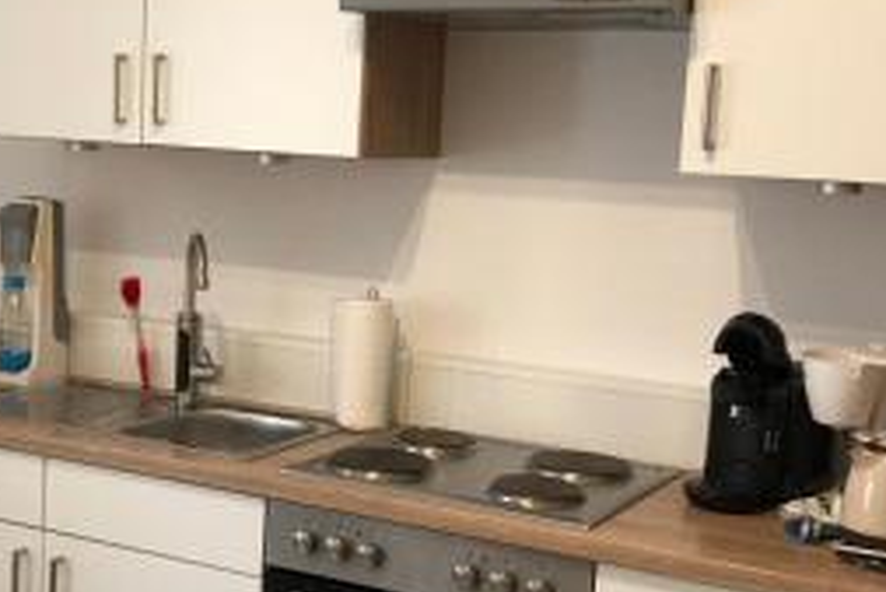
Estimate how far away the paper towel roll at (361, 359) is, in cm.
298.6
